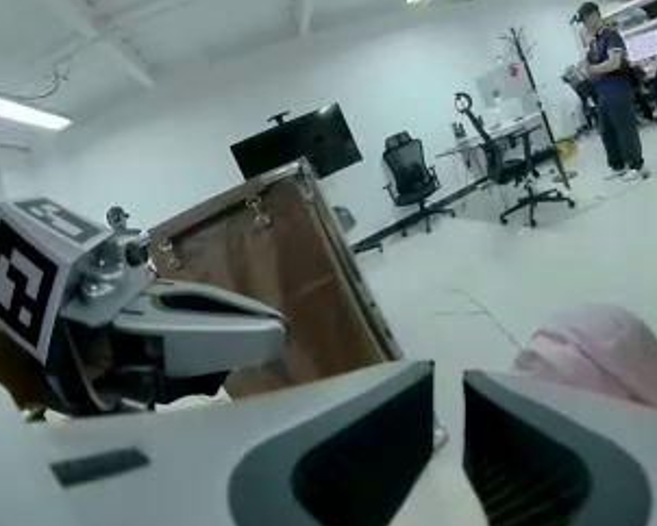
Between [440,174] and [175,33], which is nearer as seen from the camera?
[175,33]

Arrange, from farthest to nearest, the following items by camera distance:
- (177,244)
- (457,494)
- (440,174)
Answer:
(440,174), (457,494), (177,244)

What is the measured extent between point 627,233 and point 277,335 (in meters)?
2.181

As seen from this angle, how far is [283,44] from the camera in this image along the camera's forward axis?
3.546 m

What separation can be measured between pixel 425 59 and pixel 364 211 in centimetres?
223.6

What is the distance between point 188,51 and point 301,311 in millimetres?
3811

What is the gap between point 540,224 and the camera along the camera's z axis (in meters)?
2.199

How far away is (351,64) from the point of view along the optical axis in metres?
3.666

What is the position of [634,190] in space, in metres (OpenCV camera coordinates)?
(2.325, -0.489, 1.755)

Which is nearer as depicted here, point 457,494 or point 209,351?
point 209,351

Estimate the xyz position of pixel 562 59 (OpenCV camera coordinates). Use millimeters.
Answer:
(3703, -3376, 3784)

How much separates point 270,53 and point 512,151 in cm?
302.1

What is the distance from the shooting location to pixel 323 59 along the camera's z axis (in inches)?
142.93

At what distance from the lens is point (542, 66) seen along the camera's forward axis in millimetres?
3769

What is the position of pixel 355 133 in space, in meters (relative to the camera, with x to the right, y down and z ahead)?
(0.273, -1.571, 3.858)

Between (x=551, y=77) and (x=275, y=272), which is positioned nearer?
(x=275, y=272)

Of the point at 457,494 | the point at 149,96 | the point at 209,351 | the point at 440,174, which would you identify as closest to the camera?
the point at 209,351

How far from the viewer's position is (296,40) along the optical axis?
3.550 m

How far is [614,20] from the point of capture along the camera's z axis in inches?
110.13

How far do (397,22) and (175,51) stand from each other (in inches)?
107.87

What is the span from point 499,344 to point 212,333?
1.516 meters

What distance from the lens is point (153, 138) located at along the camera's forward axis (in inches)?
141.91

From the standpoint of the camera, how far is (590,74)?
174.5cm
